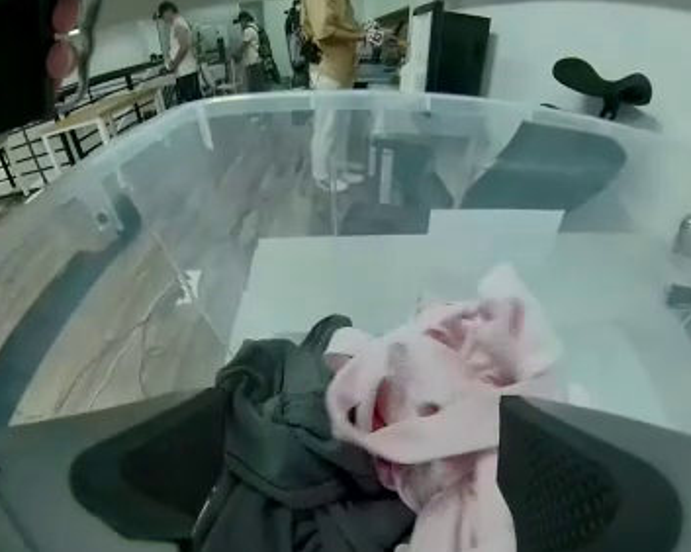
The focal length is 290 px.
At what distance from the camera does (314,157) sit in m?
0.26

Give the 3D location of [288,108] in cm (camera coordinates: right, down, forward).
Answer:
(-5.0, -14.2, 22.8)

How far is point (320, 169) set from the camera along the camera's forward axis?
0.872 ft

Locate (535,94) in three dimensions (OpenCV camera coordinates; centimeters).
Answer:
(78.6, -74.7, 96.4)

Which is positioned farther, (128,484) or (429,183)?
(429,183)

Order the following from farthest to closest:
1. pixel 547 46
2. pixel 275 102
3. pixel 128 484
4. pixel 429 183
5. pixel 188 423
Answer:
pixel 547 46
pixel 429 183
pixel 275 102
pixel 188 423
pixel 128 484

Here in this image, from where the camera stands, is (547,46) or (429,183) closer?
(429,183)

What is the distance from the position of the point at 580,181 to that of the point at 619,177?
6.0cm

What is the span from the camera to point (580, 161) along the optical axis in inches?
9.52

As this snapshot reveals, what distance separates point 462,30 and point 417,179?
149.2 centimetres

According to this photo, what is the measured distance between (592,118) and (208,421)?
374mm

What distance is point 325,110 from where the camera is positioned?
229mm

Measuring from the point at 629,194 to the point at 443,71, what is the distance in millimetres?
1405

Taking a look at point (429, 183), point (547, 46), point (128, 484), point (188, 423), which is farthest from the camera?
point (547, 46)

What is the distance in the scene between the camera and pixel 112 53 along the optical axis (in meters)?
2.88

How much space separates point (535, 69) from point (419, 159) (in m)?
1.24

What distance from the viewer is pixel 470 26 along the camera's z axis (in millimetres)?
1107

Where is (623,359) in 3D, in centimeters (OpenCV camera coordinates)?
(42.2, 13.5, 34.2)

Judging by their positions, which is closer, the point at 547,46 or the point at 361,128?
the point at 361,128

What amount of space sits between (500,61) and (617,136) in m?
1.42

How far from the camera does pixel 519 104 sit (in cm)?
21.8

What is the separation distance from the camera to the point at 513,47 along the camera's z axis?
103.5cm

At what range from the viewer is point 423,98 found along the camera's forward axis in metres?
0.22
